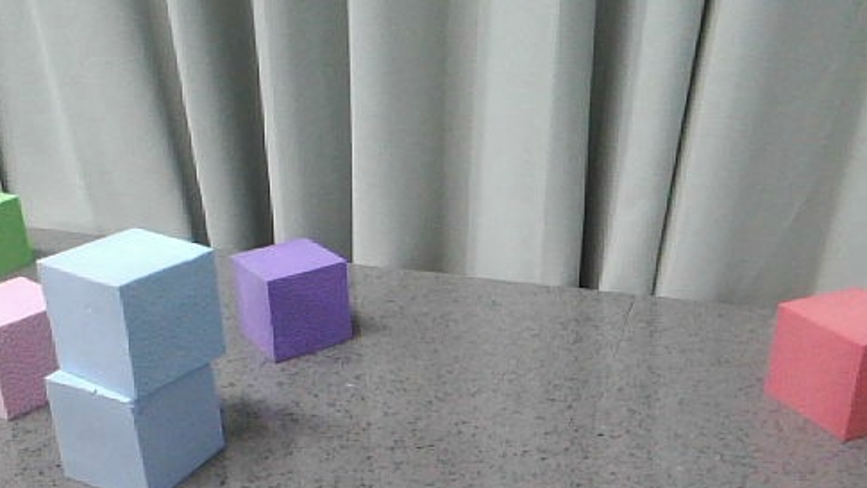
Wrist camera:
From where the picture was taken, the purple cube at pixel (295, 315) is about 584 millimetres away.
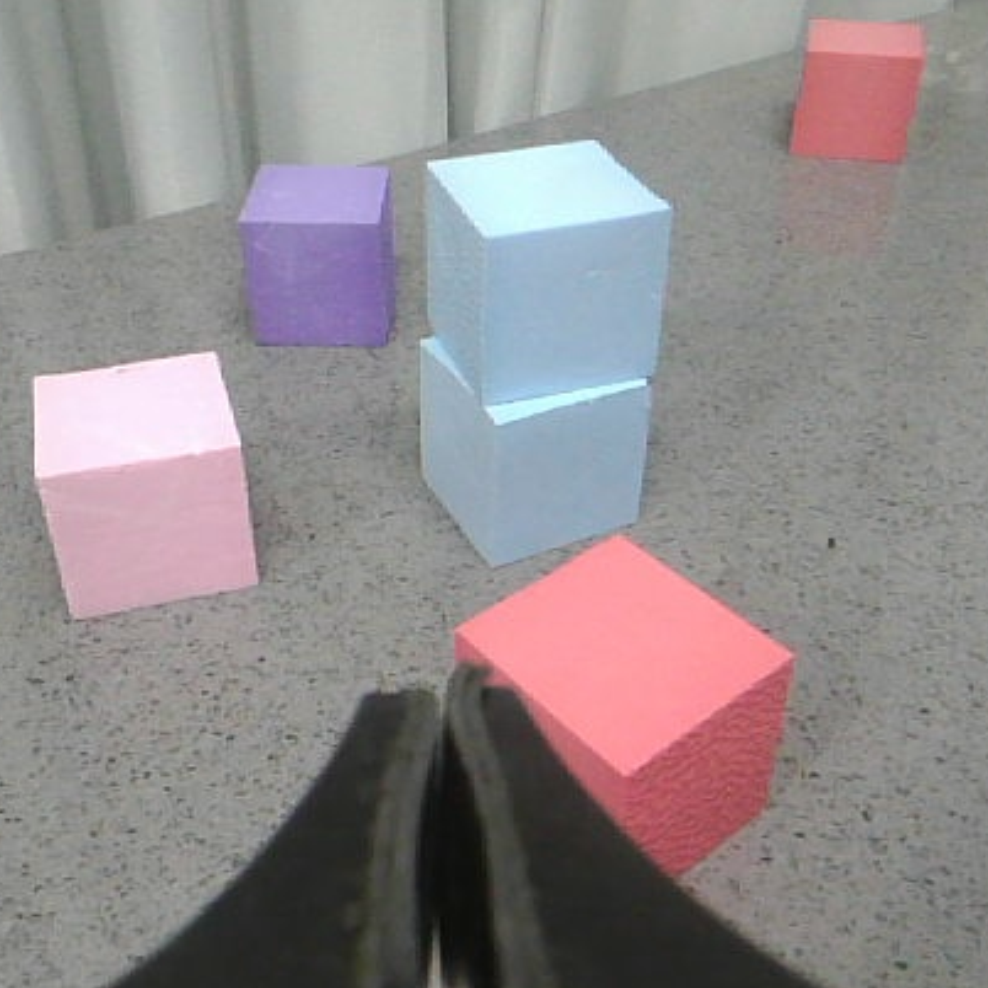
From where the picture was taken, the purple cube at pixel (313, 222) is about 503 millimetres away.
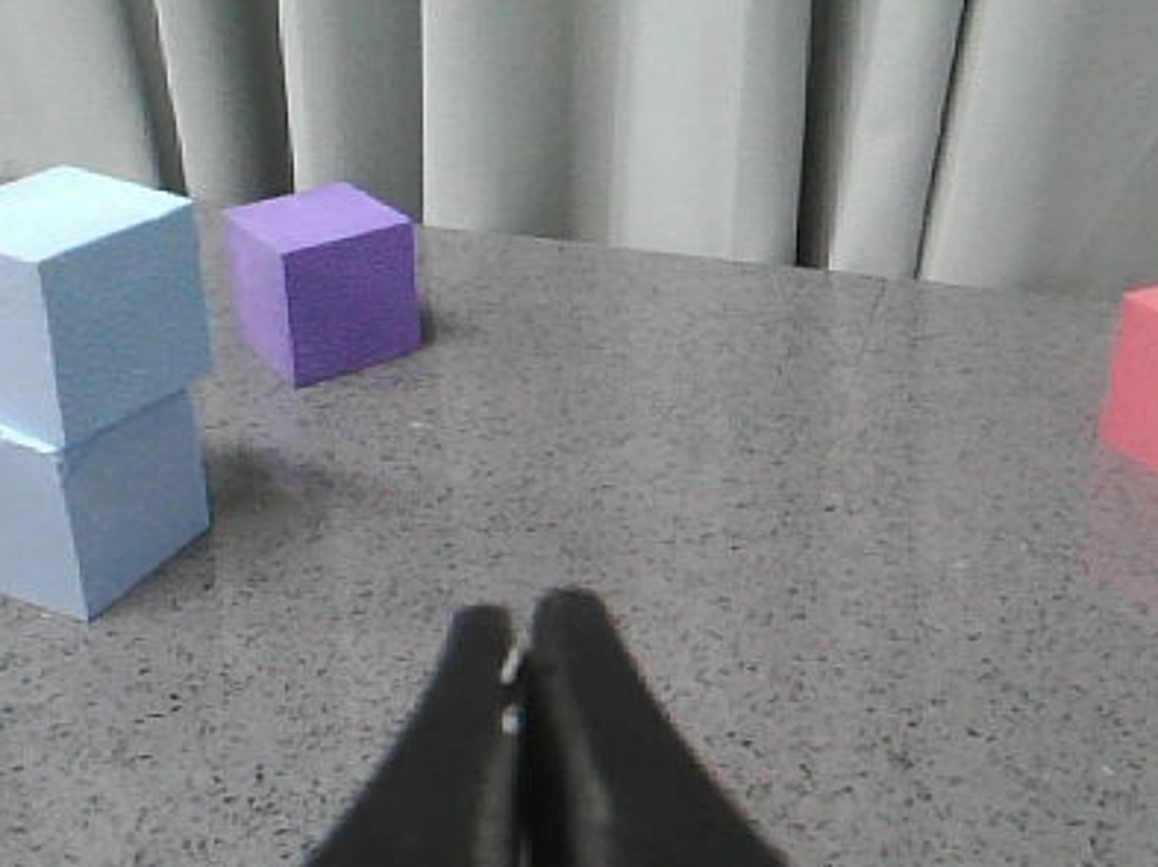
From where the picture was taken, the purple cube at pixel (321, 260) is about 575 millimetres away.
